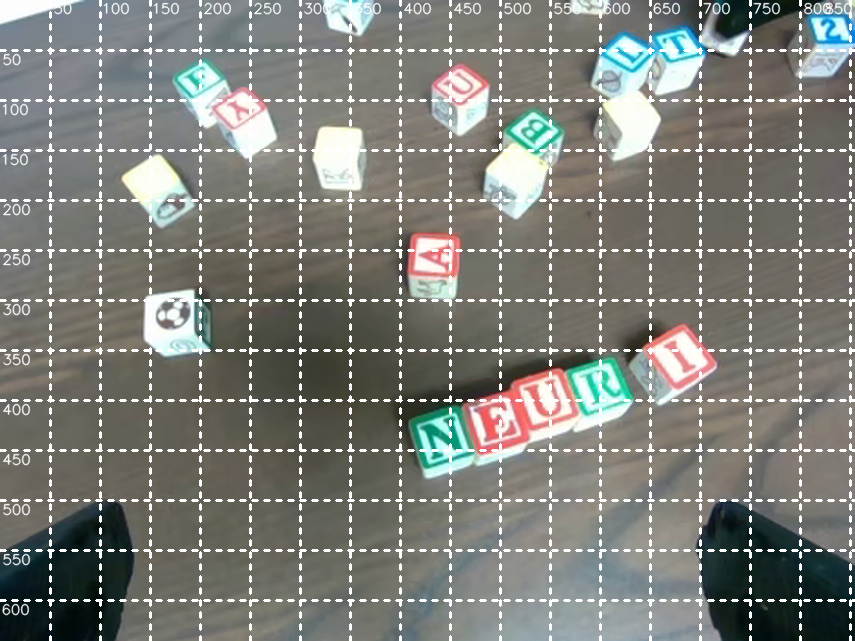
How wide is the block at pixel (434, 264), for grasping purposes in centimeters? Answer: approximately 3.2 cm
